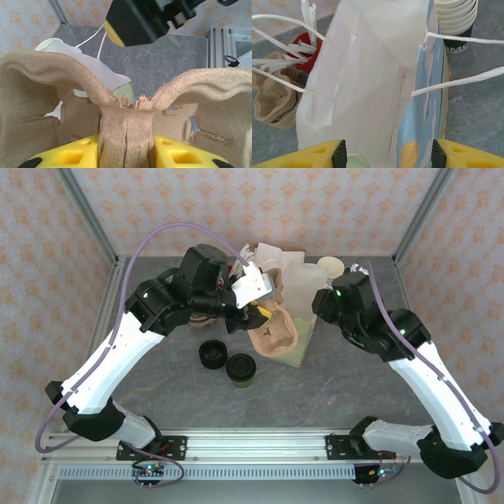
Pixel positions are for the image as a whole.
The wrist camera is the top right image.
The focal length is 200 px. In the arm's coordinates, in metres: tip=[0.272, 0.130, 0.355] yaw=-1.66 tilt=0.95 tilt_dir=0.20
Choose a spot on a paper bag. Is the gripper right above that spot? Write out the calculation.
Paper bag: at (370, 69)
Spot straight below the gripper: (456, 162)
Gap right in the picture: about -0.106 m
Gap up in the picture: about 0.144 m
Picture right, in the arm's axes = (cos(yaw), sin(yaw)) = (cos(-1.66), sin(-1.66)) = (-0.089, -0.996)
Picture up, in the arm's axes = (-sin(yaw), cos(yaw)) = (0.996, -0.089)
Move = gap right * picture right + gap up * picture up = -0.106 * (-0.089, -0.996) + 0.144 * (0.996, -0.089) = (0.153, 0.093) m
New position = tip + move = (0.272, 0.130) + (0.153, 0.093) = (0.425, 0.223) m
Distance to move = sqrt(0.153^2 + 0.093^2) = 0.179 m
Lined up (within 0.02 m)? 0.179 >= 0.02, so no
